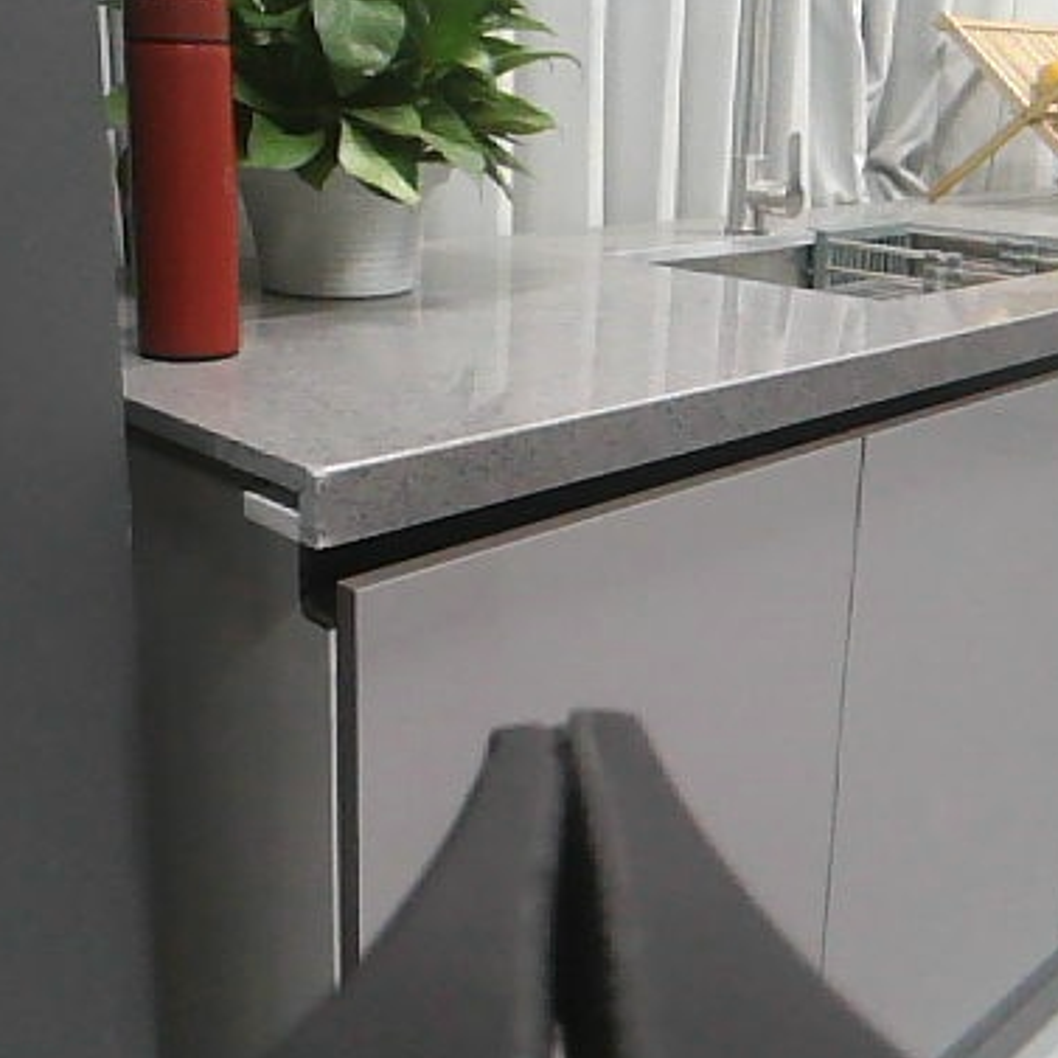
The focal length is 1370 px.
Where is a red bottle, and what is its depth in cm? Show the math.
Location: (186, 175)
Opposite edges: (131, 176), (238, 173)
Size in pixels = sqrt((238 - 131)**2 + (176 - 173)**2) = 107 px
Actual size ~ 7.1 cm
Depth = focal length * actual size / size in pixels = 1370 * 7.1 / 107 = 90.9 cm
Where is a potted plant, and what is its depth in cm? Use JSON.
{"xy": [338, 68], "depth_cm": 109.2}
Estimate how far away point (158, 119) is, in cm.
91.4
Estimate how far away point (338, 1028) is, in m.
0.07
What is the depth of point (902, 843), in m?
1.23
